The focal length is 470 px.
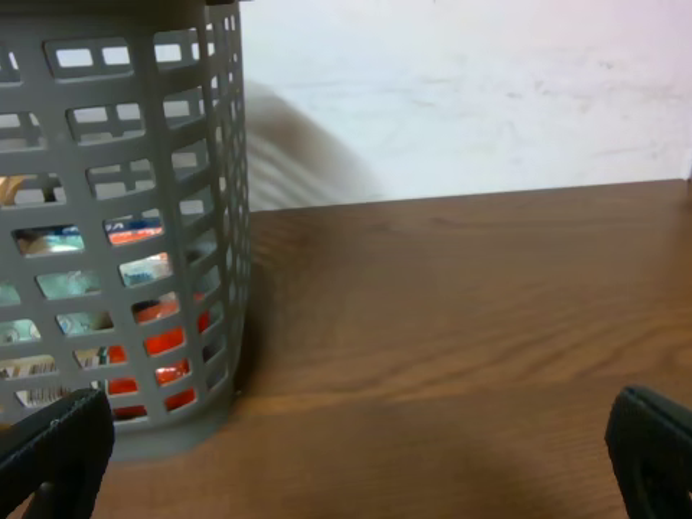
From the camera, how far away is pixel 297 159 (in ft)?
1.98

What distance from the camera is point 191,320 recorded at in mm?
245

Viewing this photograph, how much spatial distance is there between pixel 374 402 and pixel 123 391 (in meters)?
0.16

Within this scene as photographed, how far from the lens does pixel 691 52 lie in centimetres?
57.1

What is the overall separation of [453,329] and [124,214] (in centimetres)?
27.9

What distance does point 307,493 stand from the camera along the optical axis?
27.2 centimetres

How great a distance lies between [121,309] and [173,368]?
0.183 feet

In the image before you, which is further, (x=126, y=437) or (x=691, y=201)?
(x=691, y=201)

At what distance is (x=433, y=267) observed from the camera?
48.1cm

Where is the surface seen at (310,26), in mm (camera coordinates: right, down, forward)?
(-39, -262, 525)

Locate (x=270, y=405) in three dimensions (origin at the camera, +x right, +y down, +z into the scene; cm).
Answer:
(-5.3, 10.3, 33.2)

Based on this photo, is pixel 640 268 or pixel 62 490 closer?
pixel 62 490

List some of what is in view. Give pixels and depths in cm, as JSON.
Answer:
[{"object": "pale wall", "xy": [482, 87], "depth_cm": 57.5}]

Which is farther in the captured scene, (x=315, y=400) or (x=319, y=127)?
(x=319, y=127)

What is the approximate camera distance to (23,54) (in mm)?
157

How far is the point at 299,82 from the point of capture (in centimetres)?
55.5

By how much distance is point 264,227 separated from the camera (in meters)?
0.59

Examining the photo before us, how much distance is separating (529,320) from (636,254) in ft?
0.59
